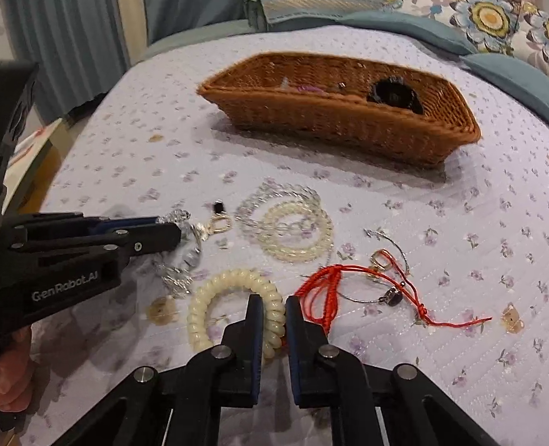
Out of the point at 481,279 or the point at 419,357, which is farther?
the point at 481,279

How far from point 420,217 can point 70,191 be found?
1.199 ft

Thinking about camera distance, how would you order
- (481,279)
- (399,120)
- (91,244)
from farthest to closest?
1. (399,120)
2. (481,279)
3. (91,244)

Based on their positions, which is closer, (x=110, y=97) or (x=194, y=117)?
(x=194, y=117)

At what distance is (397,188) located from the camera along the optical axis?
19.8cm

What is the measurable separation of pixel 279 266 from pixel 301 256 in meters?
0.02

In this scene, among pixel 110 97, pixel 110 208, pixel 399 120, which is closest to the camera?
pixel 399 120

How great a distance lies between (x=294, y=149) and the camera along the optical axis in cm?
24.3

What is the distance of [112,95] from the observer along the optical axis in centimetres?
49.4

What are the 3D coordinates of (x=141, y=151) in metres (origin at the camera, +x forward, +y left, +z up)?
(0.263, 0.156, 0.086)

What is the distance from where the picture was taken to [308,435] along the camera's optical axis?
0.278 ft

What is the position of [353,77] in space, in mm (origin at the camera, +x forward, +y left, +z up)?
(304, -111, 207)

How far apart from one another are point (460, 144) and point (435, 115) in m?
0.13

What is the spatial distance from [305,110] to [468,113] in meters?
0.16

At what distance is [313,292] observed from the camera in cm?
13.9

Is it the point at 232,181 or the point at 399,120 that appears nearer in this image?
the point at 399,120

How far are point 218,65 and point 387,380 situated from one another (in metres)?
0.64

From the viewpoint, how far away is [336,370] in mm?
68

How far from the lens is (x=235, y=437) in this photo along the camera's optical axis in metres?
0.09

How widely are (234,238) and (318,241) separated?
57 mm

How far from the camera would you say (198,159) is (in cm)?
24.0

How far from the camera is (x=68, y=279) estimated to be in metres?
0.07

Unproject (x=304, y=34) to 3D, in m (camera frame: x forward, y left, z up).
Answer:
(0.774, -0.113, 0.726)
